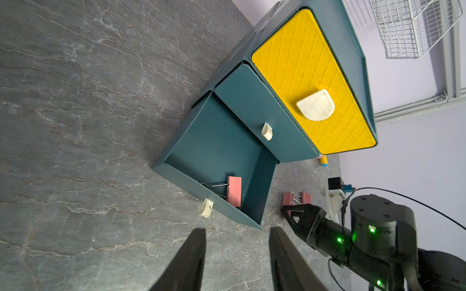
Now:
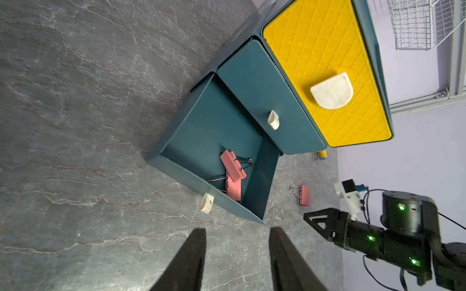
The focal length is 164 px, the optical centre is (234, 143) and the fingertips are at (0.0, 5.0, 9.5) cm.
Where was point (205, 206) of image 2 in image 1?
[205, 210]
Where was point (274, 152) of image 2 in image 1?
[271, 160]
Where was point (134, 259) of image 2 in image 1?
[142, 263]
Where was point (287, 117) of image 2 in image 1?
[279, 128]
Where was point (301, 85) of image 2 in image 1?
[288, 100]
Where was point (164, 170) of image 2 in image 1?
[168, 177]
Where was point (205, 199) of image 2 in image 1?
[205, 204]
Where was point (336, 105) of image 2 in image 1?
[321, 117]
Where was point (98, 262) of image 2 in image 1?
[109, 266]
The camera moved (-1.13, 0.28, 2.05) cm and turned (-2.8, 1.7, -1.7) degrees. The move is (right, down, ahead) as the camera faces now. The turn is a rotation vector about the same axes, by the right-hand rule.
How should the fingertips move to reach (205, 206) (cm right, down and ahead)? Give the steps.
Same point in image 1: (205, 210)
Lens distortion: small
With the camera's turn undone = (205, 210) rotated by (2.8, -1.7, 1.7) degrees = (199, 200)
Parallax in x = 199 − 205 = -6 px, too small to triangulate
Depth ≈ 21.8 cm
Right of the camera ≈ -3.9 cm
Down from the camera ≈ 7.9 cm
From the fingertips = (right, down, depth) − fingertips = (-3.9, 7.9, 21.8) − (0.0, 5.0, 9.5) = (-3.9, 2.9, 12.3) cm
Between the fingers? no
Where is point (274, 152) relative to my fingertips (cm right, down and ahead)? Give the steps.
Same point in image 1: (271, 160)
Lens distortion: small
With the camera's turn undone = (271, 160) rotated by (2.8, -1.7, 1.7) degrees = (265, 153)
Parallax in x = 265 − 274 = -9 px, too small to triangulate
Depth ≈ 31.5 cm
Right of the camera ≈ 7.6 cm
Down from the camera ≈ 1.6 cm
From the fingertips = (right, down, depth) − fingertips = (7.6, 1.6, 31.5) − (0.0, 5.0, 9.5) = (7.6, -3.4, 22.0) cm
Between the fingers? no
